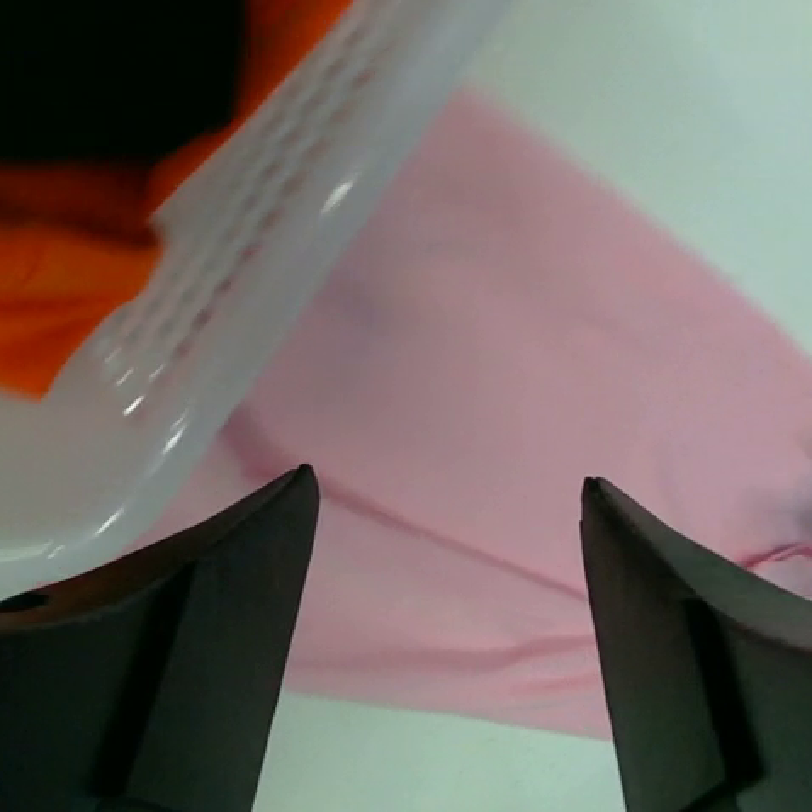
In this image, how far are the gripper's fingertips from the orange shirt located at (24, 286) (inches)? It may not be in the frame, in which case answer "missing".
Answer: 4.6 inches.
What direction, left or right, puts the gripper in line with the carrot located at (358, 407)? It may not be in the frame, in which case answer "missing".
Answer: missing
